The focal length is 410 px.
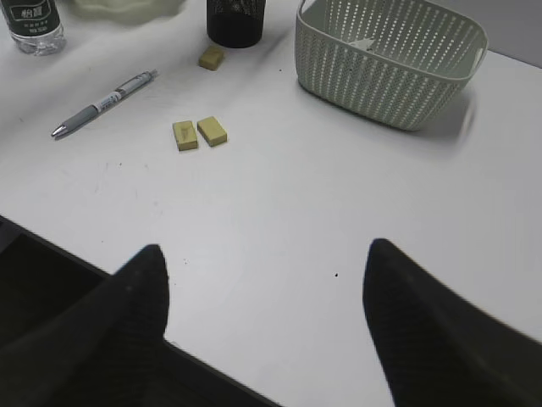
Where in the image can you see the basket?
(389, 59)

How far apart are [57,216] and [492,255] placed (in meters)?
0.413

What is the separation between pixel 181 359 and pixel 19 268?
1048 millimetres

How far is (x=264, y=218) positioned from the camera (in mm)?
405

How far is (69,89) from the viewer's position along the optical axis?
48.5 cm

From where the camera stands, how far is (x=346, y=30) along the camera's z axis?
1.902 feet

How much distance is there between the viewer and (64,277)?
116.2 centimetres

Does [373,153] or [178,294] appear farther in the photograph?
[373,153]

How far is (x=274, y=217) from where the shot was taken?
0.407m

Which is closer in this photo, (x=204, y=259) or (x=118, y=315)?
(x=118, y=315)

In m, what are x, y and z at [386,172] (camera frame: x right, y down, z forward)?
(0.125, -0.017, 0.459)

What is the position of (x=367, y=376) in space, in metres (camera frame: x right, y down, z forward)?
(0.074, 0.146, 0.325)

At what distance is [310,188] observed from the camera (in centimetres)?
43.3

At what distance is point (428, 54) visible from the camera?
1.816 ft

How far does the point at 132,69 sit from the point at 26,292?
0.888 meters

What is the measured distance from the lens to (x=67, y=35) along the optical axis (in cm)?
54.5

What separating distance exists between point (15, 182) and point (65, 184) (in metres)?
0.046

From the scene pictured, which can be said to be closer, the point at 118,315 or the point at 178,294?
the point at 118,315
